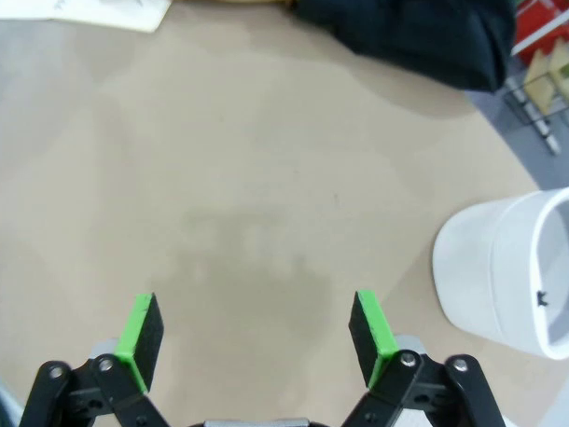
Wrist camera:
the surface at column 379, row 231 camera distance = 12in
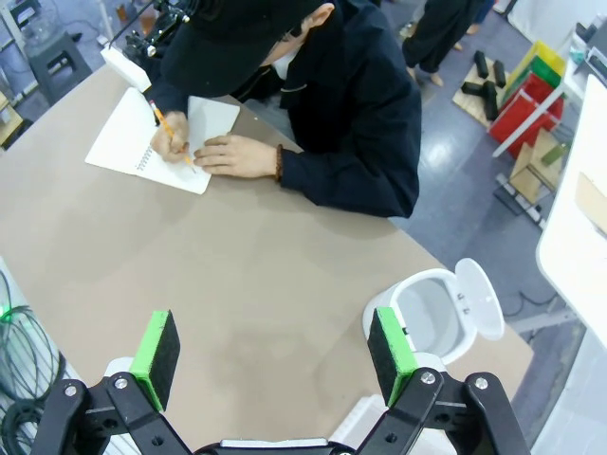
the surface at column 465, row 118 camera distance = 76in
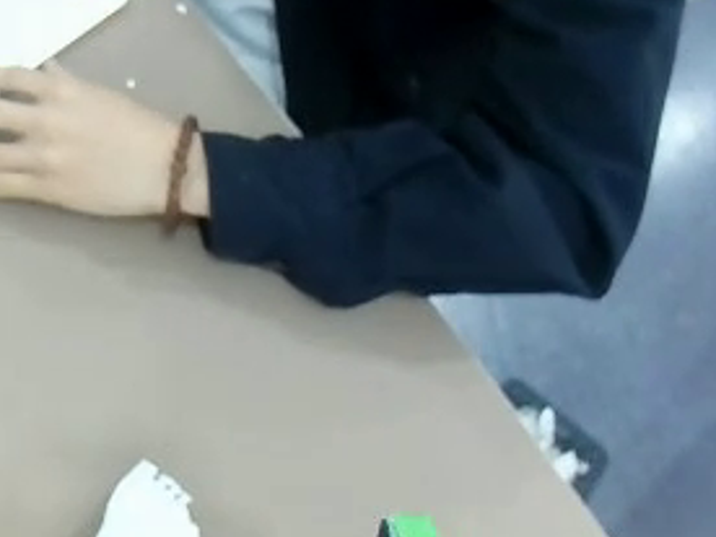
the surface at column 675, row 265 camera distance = 69in
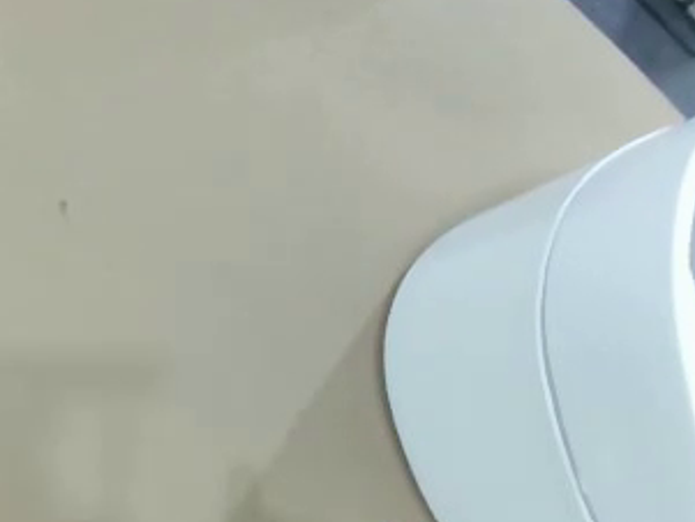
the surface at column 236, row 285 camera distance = 10in
